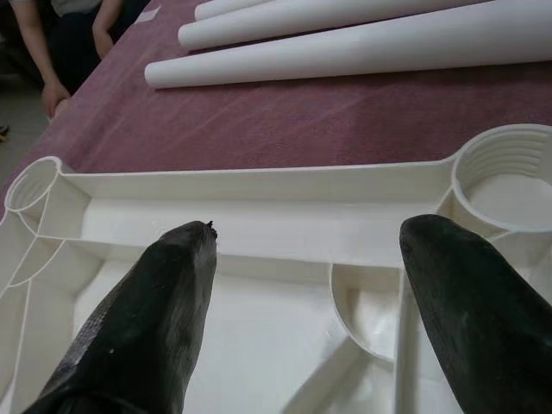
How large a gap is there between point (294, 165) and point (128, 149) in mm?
186

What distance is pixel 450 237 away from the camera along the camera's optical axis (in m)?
0.08

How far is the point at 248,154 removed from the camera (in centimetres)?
25.3

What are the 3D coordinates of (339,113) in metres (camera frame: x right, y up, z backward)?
(0.041, 0.062, -0.237)

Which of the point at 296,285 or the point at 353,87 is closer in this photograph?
the point at 296,285

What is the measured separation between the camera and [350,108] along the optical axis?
23.5 cm

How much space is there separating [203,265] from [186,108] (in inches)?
10.64

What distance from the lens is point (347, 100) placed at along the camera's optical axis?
0.24 meters

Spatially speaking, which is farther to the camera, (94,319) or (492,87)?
(492,87)

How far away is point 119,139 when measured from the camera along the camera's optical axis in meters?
0.35

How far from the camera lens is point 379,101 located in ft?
0.74

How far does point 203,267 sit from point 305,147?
0.16 metres

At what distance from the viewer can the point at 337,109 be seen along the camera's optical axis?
0.24 metres

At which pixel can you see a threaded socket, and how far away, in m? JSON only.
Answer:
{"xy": [509, 181], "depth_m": 0.155}

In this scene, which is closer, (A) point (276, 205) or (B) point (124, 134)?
(A) point (276, 205)

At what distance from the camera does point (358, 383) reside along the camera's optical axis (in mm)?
147

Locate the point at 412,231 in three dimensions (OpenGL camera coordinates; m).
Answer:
(0.035, -0.007, -0.091)

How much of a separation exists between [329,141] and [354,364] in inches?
5.29
